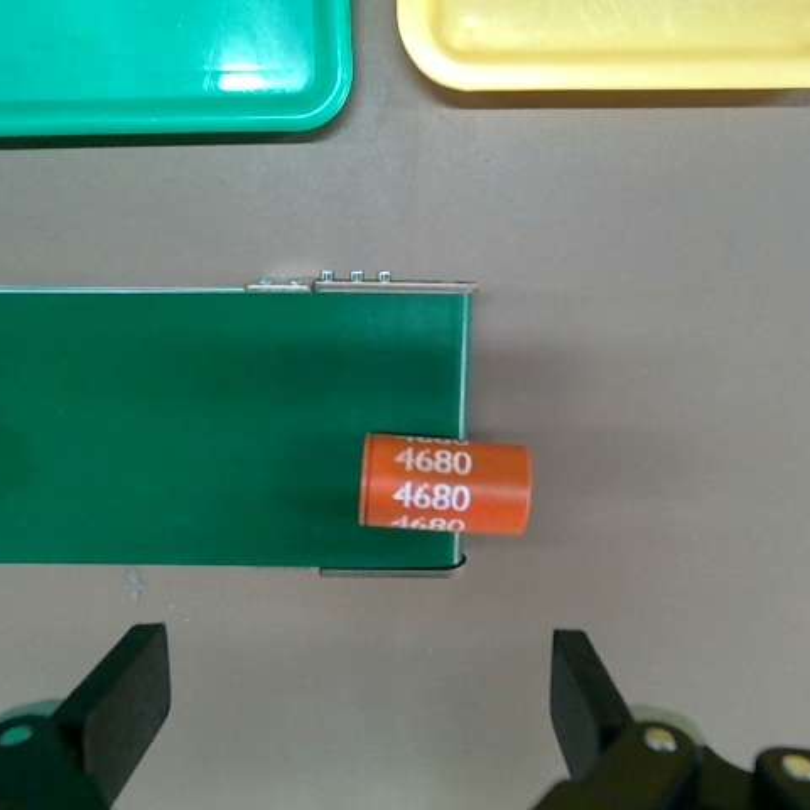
gripper left of the yellow tray at (469, 43)?
(a) No
(b) Yes
(b) Yes
Should the gripper move up or down in the image if it needs to get closer to the yellow tray at (469, 43)?
(a) down
(b) up
(b) up
